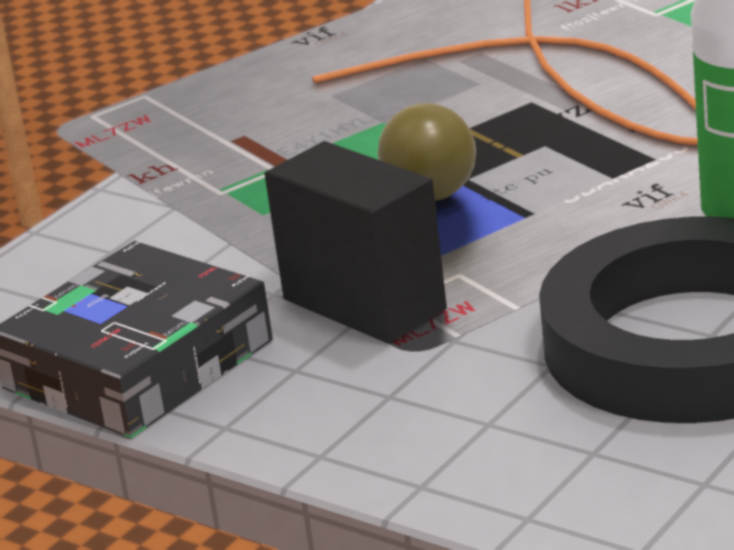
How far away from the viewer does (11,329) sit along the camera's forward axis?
0.93 metres

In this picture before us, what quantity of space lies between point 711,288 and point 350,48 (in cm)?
31.5

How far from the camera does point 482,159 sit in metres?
1.07

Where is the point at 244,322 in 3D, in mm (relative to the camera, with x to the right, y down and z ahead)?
(-48, 19, 936)

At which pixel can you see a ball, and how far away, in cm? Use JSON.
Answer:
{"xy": [430, 146], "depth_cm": 101.5}

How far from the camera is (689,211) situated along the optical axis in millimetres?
1008

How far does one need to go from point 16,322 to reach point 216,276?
8.0cm

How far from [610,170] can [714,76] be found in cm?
12.5

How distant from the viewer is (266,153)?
1.10 meters

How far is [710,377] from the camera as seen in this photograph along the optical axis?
0.86m

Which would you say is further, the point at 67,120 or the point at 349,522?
the point at 67,120

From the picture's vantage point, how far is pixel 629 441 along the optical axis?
86.1cm

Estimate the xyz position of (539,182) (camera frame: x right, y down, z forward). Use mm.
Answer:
(76, -41, 1046)

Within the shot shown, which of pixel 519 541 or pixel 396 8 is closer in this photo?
pixel 519 541

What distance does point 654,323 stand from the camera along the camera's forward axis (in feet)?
3.06

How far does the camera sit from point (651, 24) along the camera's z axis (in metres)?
1.18

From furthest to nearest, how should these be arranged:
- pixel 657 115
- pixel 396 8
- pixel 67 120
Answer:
1. pixel 67 120
2. pixel 396 8
3. pixel 657 115

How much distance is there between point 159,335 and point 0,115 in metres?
2.05
